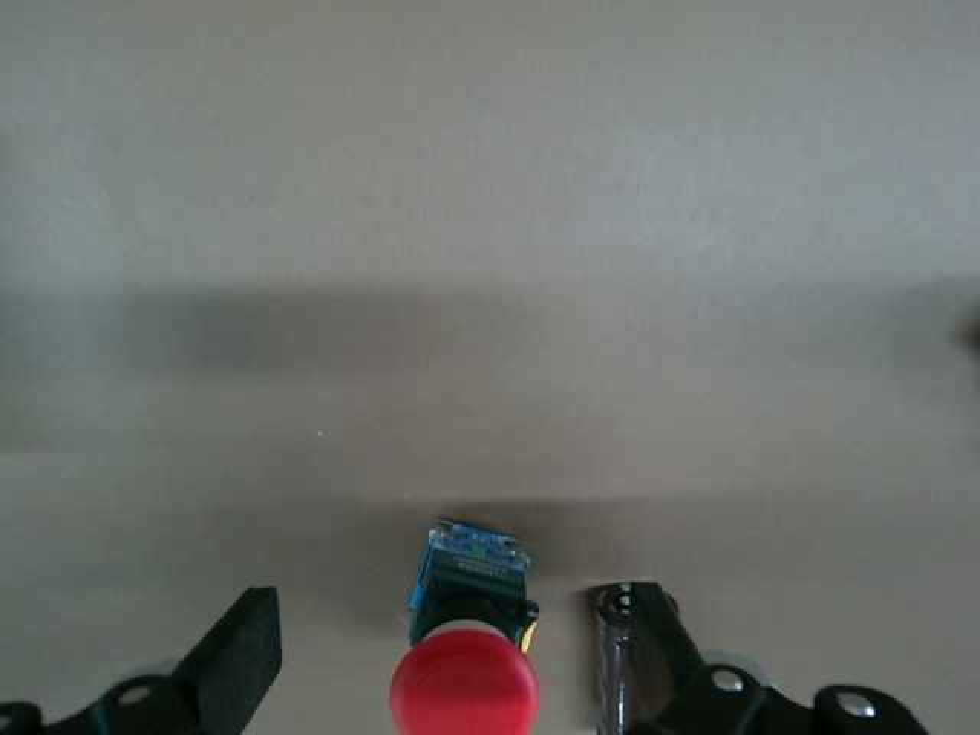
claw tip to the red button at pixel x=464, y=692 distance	25 millimetres
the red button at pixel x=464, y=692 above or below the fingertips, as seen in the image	below
